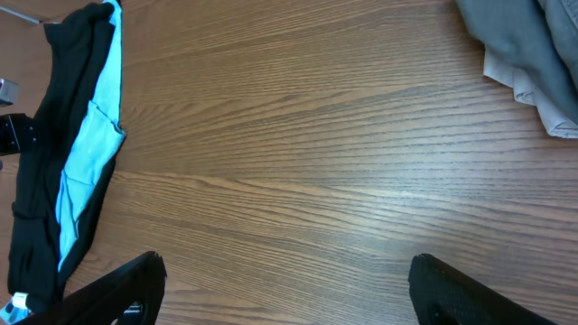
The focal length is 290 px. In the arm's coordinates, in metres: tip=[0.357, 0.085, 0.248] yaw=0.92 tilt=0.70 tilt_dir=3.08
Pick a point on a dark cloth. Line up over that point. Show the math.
Dark cloth: at (507, 23)
Spot straight below the gripper: (385, 221)
Error right in the image: about 0.109 m
Error up in the image: about 0.166 m
Image right, in the arm's axes = (cos(yaw), sin(yaw)) = (cos(0.92), sin(0.92)) = (0.606, 0.796)
Image up, in the arm's axes = (-sin(yaw), cos(yaw)) = (-0.796, 0.606)
Move = error right * image right + error up * image up = 0.109 * (0.606, 0.796) + 0.166 * (-0.796, 0.606) = (-0.066, 0.187) m
New position = tip + move = (0.357, 0.085) + (-0.066, 0.187) = (0.291, 0.272) m
Length of the move = sqrt((-0.066)^2 + 0.187^2) = 0.198 m
Lined up before the move (within 0.02 m)? 0.198 >= 0.02, so no
